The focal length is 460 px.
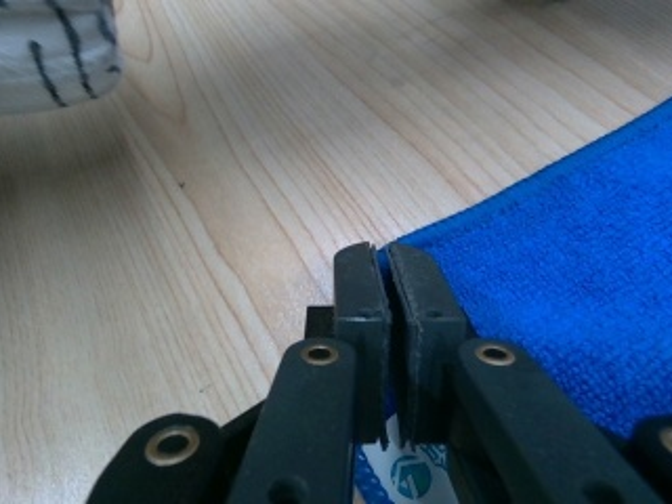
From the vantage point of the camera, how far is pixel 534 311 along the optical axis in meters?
0.094

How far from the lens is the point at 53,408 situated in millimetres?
112

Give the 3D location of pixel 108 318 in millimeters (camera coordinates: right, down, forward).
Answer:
(-61, 18, 123)

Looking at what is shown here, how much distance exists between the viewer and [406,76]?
0.160 metres

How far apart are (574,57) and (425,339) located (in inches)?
5.39

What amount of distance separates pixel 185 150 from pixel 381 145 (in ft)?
0.212

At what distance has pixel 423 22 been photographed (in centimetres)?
17.5

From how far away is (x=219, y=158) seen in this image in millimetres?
149

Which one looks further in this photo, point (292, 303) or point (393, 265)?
point (292, 303)

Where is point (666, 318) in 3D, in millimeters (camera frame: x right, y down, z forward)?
(67, 13, 92)

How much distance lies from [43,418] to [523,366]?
0.364 ft

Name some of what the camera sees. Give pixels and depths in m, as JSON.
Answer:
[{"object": "small white label", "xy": [410, 475], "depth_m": 0.080}]

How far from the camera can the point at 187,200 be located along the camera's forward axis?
0.462ft

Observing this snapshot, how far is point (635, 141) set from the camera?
0.125 metres

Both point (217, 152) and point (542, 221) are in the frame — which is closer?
point (542, 221)

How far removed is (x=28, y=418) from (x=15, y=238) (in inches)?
2.27

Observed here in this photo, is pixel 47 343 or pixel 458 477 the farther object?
pixel 47 343

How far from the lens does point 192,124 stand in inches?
6.20
